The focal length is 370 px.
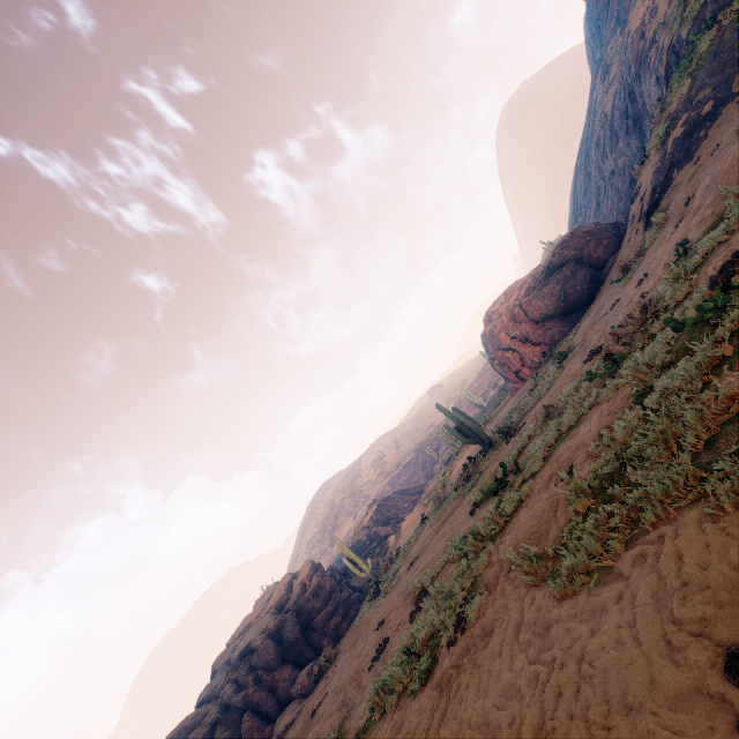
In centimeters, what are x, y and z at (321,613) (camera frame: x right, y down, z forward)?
(-247, 1258, 1903)

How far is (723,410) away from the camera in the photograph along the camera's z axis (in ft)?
11.3

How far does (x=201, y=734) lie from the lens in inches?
673

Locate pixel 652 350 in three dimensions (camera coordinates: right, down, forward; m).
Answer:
(4.62, -0.31, 6.02)

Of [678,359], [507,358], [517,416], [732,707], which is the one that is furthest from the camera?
[507,358]

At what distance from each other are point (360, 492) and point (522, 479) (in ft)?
219

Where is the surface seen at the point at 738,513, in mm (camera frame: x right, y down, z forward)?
(2500, 974, 2504)

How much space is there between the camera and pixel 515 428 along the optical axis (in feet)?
43.3

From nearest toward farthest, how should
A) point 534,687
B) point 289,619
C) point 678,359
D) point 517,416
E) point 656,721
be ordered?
point 656,721, point 534,687, point 678,359, point 517,416, point 289,619

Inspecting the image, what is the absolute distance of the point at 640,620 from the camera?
2.62 metres

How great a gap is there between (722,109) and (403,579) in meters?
19.9

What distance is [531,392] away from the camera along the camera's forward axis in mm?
16828

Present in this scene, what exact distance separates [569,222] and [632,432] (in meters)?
71.8

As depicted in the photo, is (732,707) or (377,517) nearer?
(732,707)

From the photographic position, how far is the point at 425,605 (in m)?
8.00

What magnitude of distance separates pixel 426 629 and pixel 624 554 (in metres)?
4.69

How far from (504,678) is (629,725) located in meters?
1.77

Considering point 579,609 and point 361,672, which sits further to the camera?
point 361,672

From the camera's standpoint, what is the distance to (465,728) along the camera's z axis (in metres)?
3.68

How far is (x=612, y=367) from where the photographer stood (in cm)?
775

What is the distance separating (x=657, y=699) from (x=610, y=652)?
0.53m

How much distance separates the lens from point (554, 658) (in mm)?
3193

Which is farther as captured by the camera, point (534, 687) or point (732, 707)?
point (534, 687)
